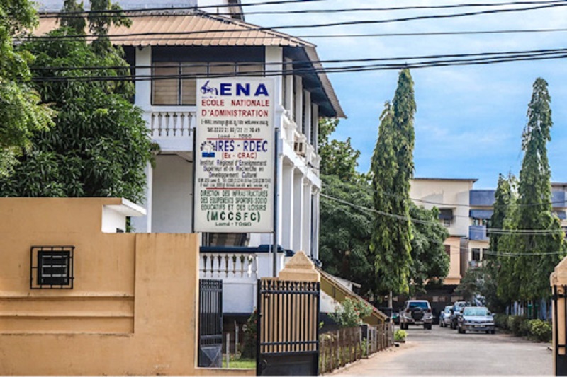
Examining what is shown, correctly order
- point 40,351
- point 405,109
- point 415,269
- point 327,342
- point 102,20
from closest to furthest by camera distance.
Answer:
point 40,351 → point 327,342 → point 102,20 → point 405,109 → point 415,269

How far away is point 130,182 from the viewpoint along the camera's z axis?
953 inches

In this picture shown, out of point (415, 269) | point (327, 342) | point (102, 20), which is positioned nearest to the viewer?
point (327, 342)

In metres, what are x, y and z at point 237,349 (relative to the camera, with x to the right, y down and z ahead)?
(-1.07, 3.79, 23.80)

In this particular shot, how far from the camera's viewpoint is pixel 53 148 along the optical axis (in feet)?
77.3

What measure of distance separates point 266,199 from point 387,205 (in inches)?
1027

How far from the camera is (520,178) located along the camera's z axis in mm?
48406

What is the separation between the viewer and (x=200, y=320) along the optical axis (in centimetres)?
1809

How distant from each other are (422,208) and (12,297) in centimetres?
4591

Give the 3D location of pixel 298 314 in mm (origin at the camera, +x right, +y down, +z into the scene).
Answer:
(259, 2248, 18062)

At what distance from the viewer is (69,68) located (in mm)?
21859

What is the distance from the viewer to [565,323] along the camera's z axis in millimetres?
19141

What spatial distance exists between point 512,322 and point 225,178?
33.4m

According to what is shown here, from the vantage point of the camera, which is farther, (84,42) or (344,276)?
(344,276)

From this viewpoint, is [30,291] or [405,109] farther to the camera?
[405,109]

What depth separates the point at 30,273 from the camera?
59.8 feet

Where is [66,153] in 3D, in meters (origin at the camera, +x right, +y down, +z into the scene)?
(-5.01, -0.80, 23.47)

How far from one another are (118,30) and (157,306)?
1298 cm

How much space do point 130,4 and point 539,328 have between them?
877 inches

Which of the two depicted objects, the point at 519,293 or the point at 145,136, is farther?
the point at 519,293

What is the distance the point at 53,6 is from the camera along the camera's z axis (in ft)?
107

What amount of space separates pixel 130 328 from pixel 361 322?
12.4 metres

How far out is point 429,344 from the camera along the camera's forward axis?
37.6 metres
